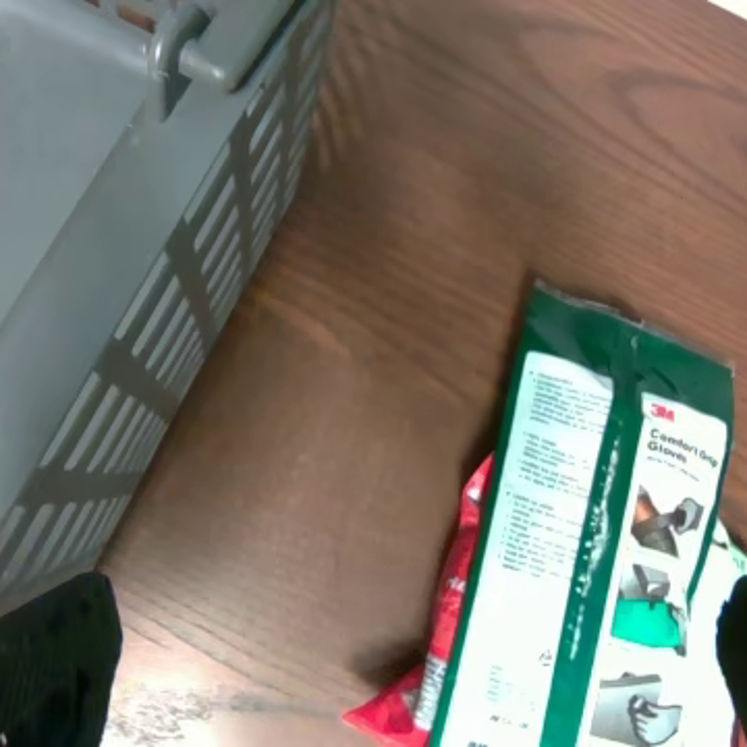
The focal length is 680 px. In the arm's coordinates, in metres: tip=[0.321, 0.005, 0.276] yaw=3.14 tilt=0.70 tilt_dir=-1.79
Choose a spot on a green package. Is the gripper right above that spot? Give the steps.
Green package: pixel (567, 675)
Going straight down, the gripper lands at: (318, 549)
Gap right in the picture ≈ 0.121 m
Gap up in the picture ≈ -0.059 m
Picture right, in the arm's axes = (cos(yaw), sin(yaw)) = (cos(3.14), sin(3.14)) = (-1.000, 0.002)
Picture up, in the arm's axes = (-sin(yaw), cos(yaw)) = (-0.002, -1.000)
Move = gap right · picture right + gap up · picture up = 0.121 · (-1.000, 0.002) + (-0.059) · (-0.002, -1.000) = (-0.121, 0.059) m
Goal = tip + move = (0.321, 0.005) + (-0.121, 0.059) = (0.200, 0.064) m
Length of the move = √((-0.121)² + 0.059²) = 0.135 m
Lined up (within 0.02 m)? 0.135 ≥ 0.02, so no
